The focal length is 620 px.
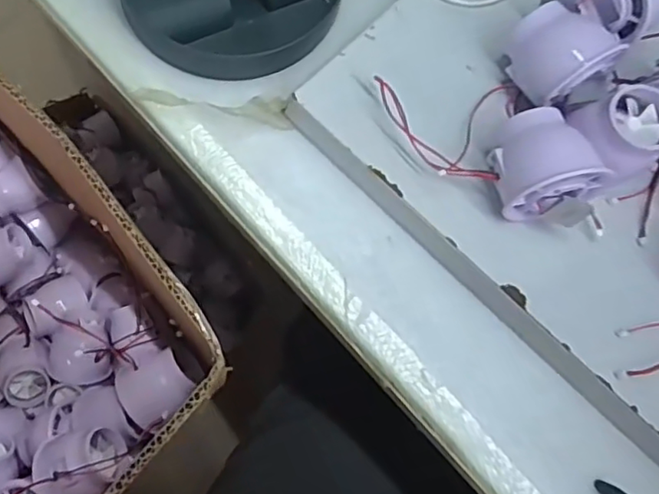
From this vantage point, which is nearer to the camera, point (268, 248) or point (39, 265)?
point (268, 248)

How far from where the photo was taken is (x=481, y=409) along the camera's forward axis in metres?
0.410

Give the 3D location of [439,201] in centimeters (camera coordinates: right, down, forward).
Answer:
(6.3, -2.9, 40.3)

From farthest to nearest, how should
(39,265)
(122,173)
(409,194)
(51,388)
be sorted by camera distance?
(122,173) > (39,265) > (51,388) > (409,194)

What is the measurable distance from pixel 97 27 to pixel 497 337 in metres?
0.341

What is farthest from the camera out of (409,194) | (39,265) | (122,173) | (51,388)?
(122,173)

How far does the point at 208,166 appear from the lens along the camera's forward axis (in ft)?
1.338

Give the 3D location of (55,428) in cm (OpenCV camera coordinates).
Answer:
(-21.5, 14.3, 45.5)

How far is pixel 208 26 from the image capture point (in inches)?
16.03

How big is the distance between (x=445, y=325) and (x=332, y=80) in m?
0.172

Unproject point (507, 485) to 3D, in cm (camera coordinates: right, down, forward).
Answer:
(10.1, 14.2, 40.7)

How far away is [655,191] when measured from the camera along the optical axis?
43.8 cm

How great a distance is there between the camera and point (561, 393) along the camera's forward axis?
42.0 centimetres

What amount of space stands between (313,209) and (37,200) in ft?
0.941

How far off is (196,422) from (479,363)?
0.767 metres

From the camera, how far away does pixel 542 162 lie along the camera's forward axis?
1.258 feet

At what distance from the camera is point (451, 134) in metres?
0.414

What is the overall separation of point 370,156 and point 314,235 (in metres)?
0.063

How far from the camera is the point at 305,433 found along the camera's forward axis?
580 millimetres

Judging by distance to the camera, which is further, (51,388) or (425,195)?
(51,388)

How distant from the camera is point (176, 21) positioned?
0.395 metres

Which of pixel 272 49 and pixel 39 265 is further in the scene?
pixel 39 265
